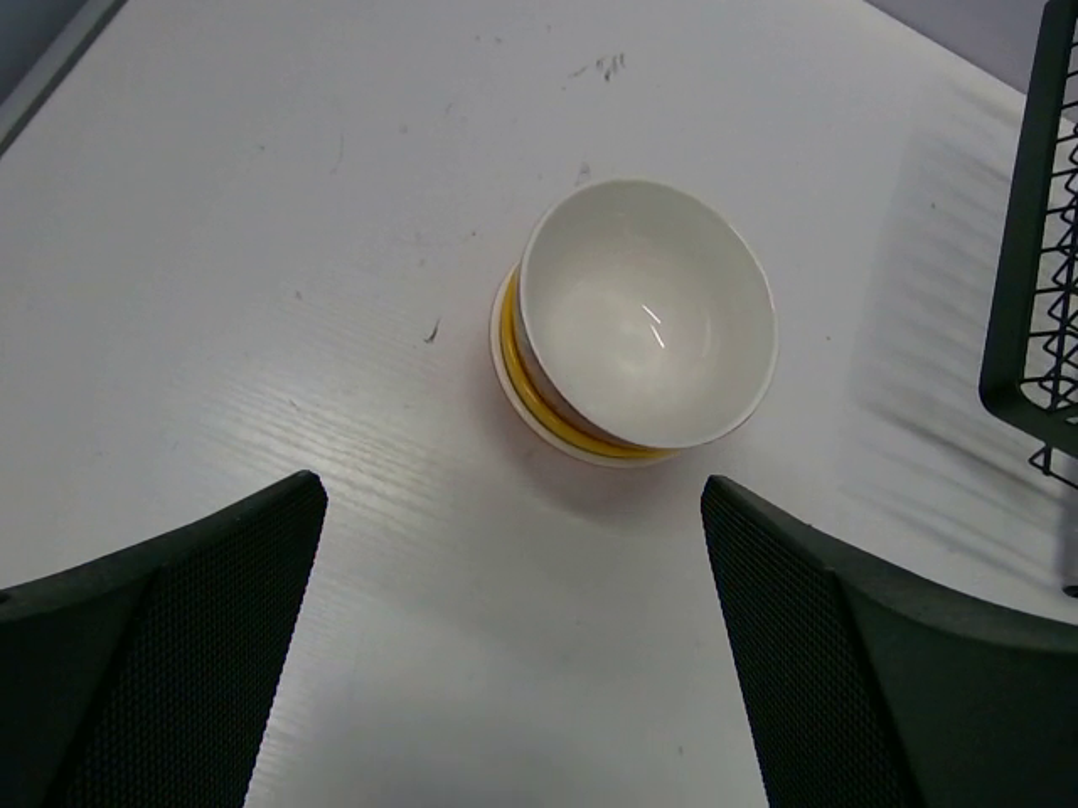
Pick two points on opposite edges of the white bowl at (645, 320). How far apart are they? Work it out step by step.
True span ≈ 11.4 cm
Edges: (549, 215), (748, 414)
Span in the image = √((748 - 549)² + (414 - 215)²) = 281 px
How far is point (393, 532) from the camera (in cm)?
31.4
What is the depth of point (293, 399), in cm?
31.9
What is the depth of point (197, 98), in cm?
34.5
